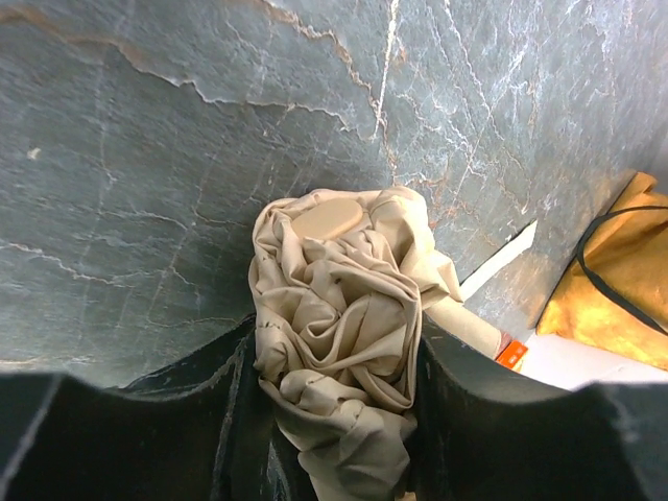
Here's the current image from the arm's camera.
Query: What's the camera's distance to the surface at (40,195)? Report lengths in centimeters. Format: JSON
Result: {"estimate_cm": 8.0}
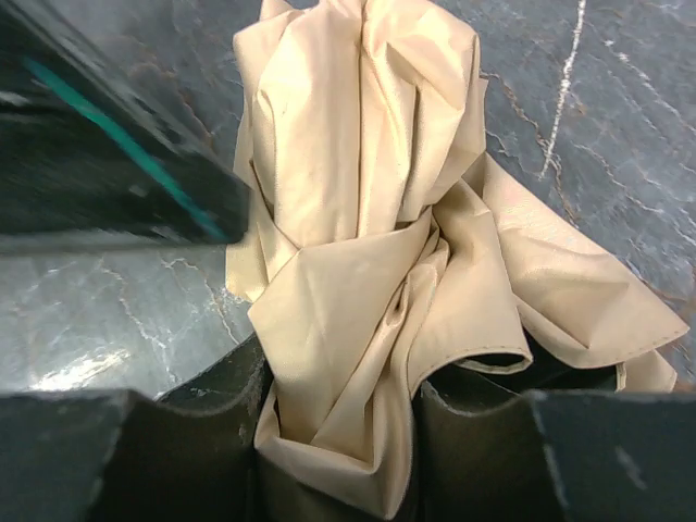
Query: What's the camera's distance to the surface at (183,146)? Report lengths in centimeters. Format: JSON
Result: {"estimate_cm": 7.5}
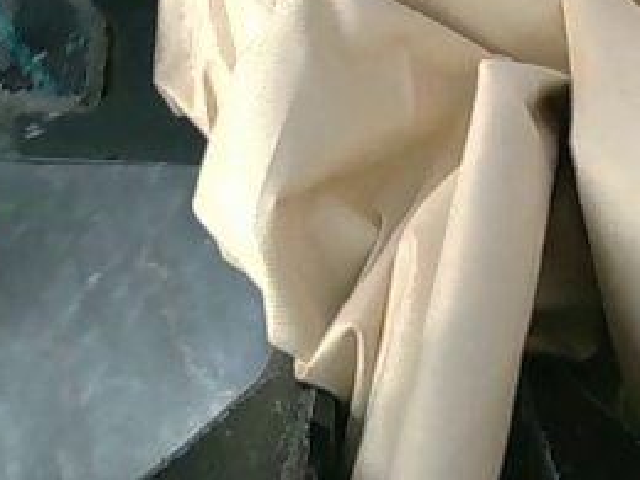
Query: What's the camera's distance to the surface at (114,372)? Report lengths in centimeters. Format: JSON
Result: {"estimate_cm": 25.9}
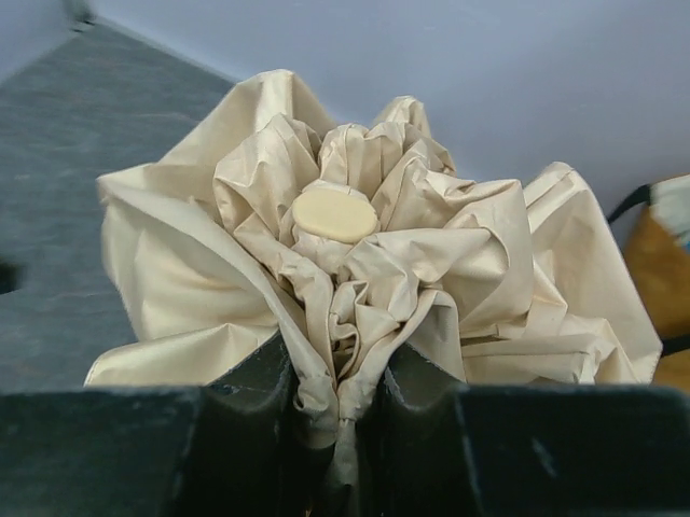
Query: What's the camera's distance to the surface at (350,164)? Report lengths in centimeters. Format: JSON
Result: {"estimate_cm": 12.9}
